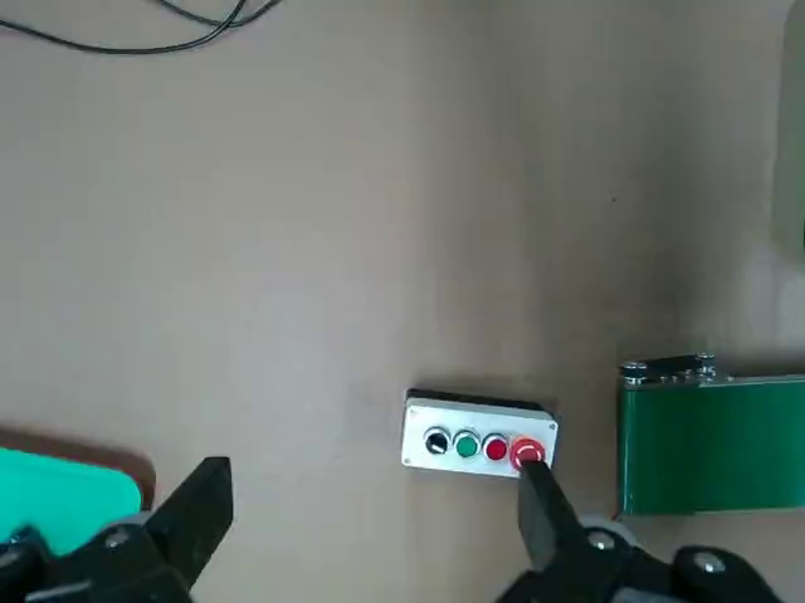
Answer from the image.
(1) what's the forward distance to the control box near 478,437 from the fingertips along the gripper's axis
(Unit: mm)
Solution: 372 millimeters.
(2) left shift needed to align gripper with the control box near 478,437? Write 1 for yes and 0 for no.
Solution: 0
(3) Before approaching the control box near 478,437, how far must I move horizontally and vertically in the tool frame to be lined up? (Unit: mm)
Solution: Right 84 millimeters / down 141 millimeters.
